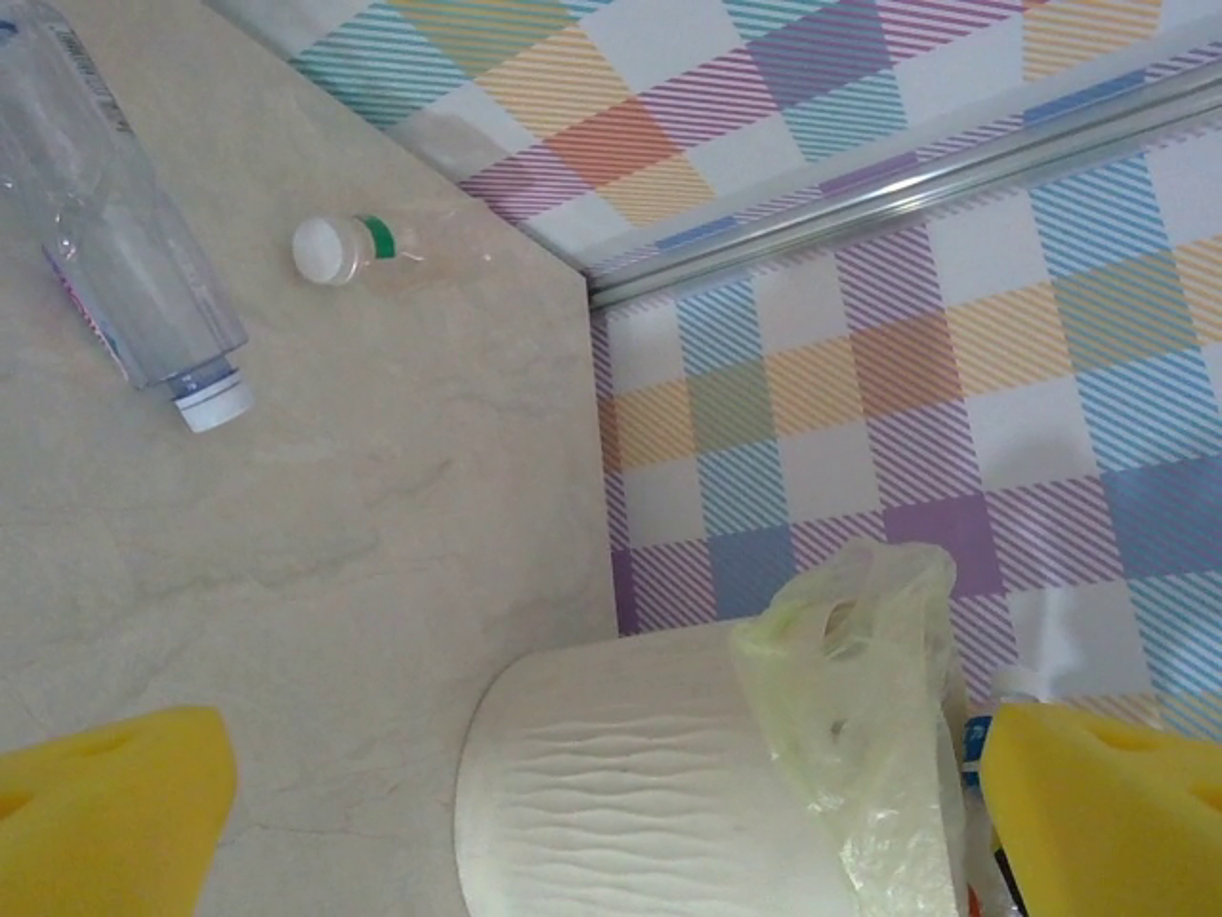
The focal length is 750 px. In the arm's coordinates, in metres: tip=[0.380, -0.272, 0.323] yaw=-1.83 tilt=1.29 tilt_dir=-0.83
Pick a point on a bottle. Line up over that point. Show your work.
Bottle: pixel (125, 256)
Going straight down, the gripper lands: left of the picture
Gap right in the picture ≈ 0.027 m
Gap up in the picture ≈ 0.216 m
Picture right, in the arm's axes = (cos(yaw), sin(yaw)) = (cos(-1.83), sin(-1.83)) = (-0.256, -0.967)
Picture up, in the arm's axes = (-sin(yaw), cos(yaw)) = (0.967, -0.256)
Move = gap right × picture right + gap up × picture up = 0.027 × (-0.256, -0.967) + 0.216 × (0.967, -0.256) = (0.202, -0.081) m
Target = tip + move = (0.380, -0.272) + (0.202, -0.081) = (0.582, -0.353) m
Length of the move = √(0.202² + (-0.081)²) = 0.218 m
Lined up before moving (within 0.02 m)? 0.218 ≥ 0.02, so no
